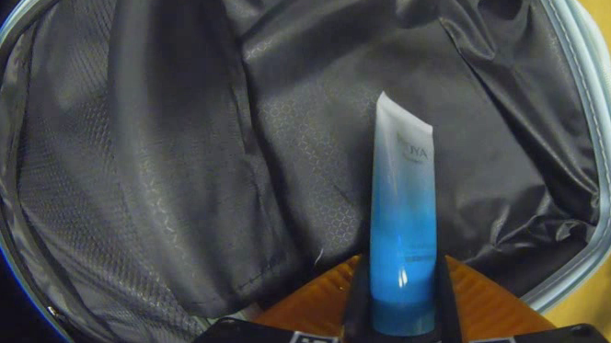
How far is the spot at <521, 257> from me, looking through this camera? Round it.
6 in
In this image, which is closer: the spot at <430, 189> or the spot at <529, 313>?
the spot at <529, 313>
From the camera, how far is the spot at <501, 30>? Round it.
6 in
